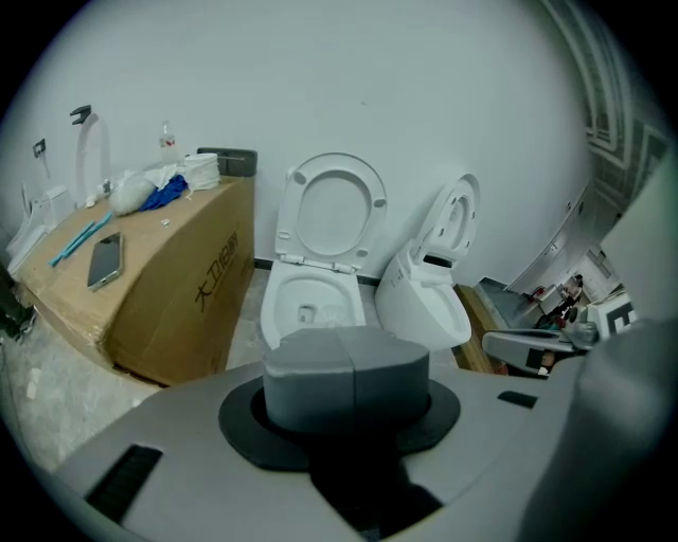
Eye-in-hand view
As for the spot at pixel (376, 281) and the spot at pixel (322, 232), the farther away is the spot at pixel (376, 281).
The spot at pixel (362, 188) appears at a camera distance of 47.5 cm.
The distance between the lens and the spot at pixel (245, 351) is 64.9 cm.
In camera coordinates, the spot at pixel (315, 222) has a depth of 53.0 cm.
